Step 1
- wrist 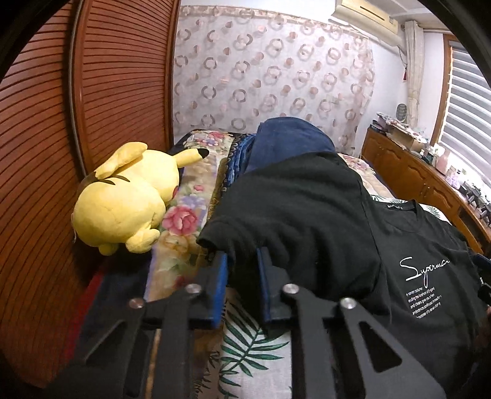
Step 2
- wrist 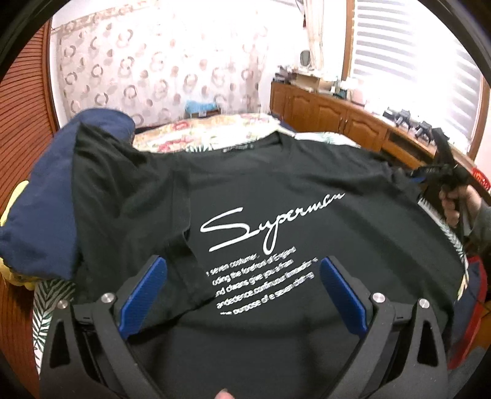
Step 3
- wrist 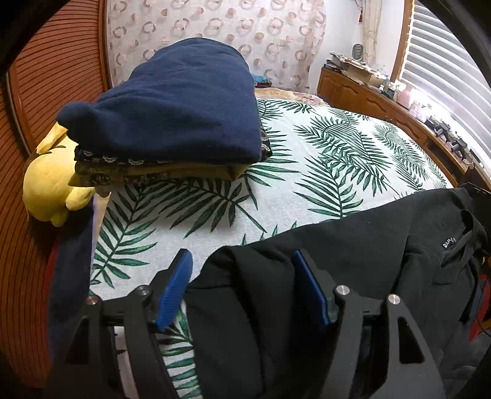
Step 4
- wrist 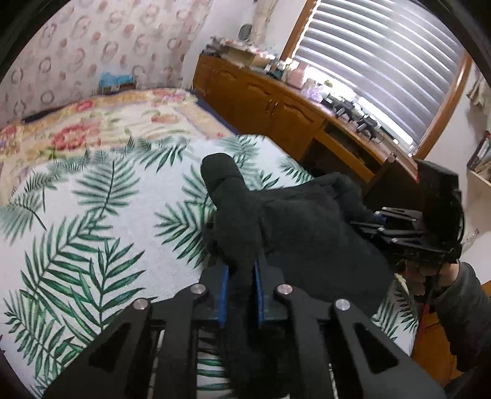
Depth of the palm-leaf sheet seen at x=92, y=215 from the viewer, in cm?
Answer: About 13.6 centimeters.
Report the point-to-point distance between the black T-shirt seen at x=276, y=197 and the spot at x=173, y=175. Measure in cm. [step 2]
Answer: About 14.0 centimeters.
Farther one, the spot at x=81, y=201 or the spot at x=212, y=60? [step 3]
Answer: The spot at x=81, y=201.
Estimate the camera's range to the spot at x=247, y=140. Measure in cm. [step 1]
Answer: About 29.6 centimeters.
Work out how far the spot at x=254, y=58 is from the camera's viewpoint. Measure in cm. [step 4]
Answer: About 119.8 centimeters.
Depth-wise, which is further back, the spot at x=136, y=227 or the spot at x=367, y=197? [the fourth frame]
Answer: The spot at x=367, y=197.
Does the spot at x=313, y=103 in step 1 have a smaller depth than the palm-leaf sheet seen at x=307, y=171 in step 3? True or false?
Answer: False.
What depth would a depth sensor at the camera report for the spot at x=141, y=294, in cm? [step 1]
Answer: About 35.5 centimeters.
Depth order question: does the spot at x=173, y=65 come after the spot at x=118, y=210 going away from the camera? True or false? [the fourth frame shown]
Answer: True.
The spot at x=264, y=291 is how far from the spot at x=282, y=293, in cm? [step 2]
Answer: About 1.7 centimeters.
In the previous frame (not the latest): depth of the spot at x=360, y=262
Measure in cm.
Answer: About 11.7 centimeters.
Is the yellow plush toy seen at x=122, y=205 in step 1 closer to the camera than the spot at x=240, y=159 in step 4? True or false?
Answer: False.
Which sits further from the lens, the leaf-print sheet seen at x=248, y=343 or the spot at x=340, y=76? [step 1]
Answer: The spot at x=340, y=76.
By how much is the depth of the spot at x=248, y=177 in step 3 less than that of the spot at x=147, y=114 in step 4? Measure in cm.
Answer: 60.5 centimeters.
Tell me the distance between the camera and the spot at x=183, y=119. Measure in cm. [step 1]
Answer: About 183.8 centimeters.
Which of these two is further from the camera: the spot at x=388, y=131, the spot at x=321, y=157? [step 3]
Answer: The spot at x=388, y=131.
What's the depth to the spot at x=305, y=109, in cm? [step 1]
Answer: About 177.9 centimeters.
